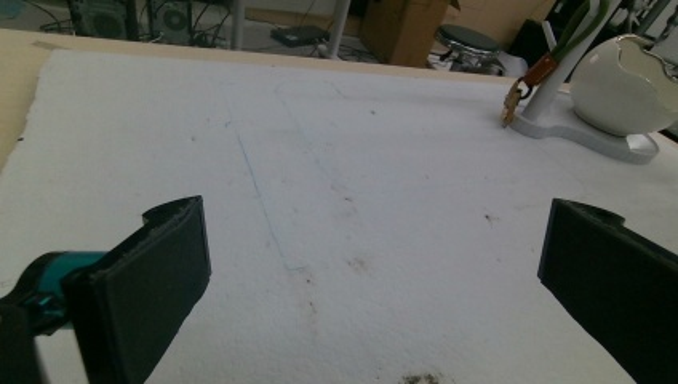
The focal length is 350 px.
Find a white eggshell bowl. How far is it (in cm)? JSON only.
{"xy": [624, 90], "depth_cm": 41.5}
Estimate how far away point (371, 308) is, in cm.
18.9
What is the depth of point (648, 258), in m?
0.063
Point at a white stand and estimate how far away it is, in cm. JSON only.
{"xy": [547, 119], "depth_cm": 44.0}
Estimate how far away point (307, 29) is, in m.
2.247
